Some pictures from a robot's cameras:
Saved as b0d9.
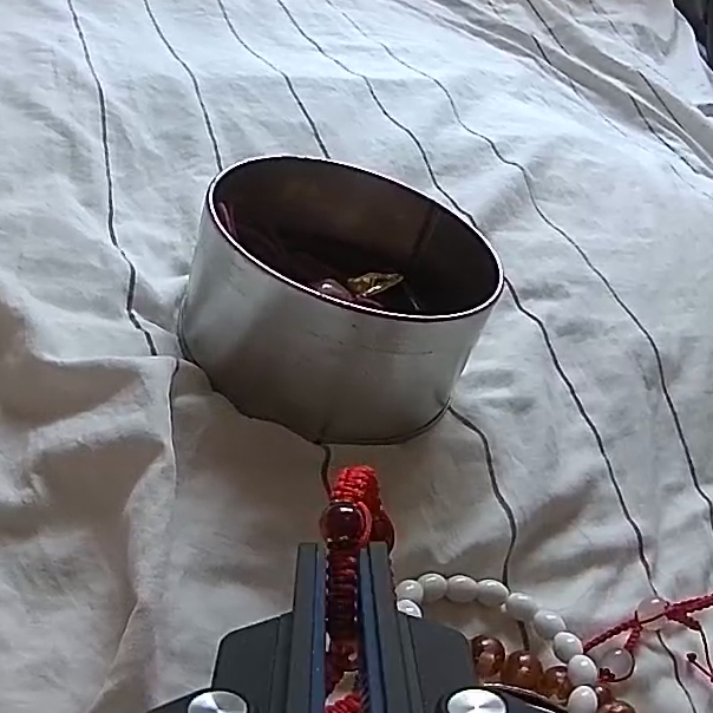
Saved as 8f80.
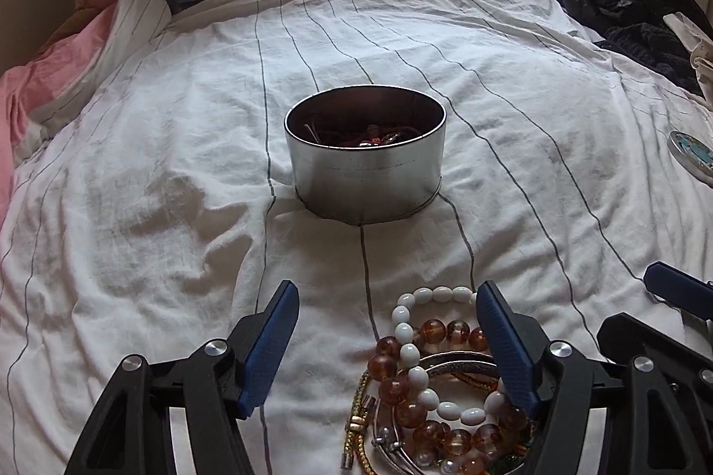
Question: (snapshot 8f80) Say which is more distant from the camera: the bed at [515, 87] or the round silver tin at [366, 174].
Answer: The farther one is the bed.

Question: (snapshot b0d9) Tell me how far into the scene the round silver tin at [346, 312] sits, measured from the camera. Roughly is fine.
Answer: Somewhere near 193 mm.

